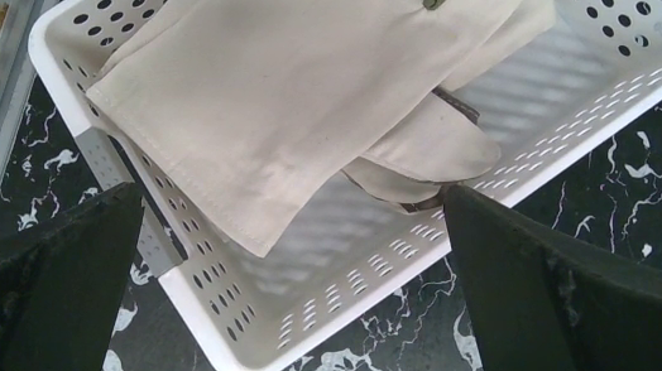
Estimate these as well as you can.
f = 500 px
How far laterally do the gripper fingers have to travel to be aligned with the white slotted storage basket at (628, 41) (millimetres)? Leave out the unit. Use signs: + is left. -193
The glove at (283, 75) sideways from the fingers: how far (millimetres)? Leave out the unit. Positive means left. +6
For this image, determine the depth of the glove at (283, 75). Use millimetres. Leave out the unit. 274
